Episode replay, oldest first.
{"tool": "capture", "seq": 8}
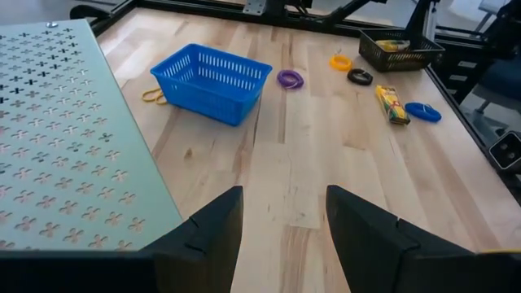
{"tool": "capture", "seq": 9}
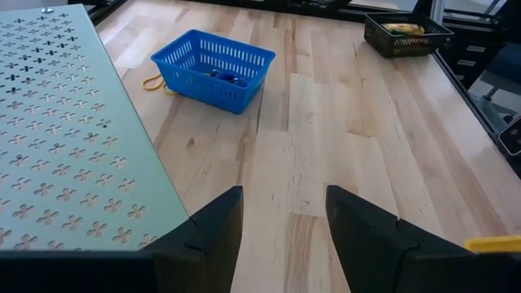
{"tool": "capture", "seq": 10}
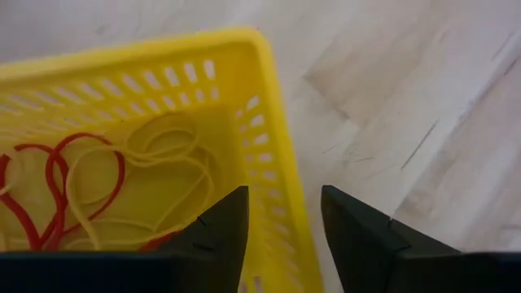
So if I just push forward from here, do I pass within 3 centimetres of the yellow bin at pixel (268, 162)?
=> yes
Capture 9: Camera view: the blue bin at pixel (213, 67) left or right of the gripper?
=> left
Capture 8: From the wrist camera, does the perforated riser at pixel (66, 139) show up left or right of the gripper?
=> left
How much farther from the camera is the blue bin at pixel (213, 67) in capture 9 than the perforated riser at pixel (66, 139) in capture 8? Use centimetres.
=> 30.6 centimetres
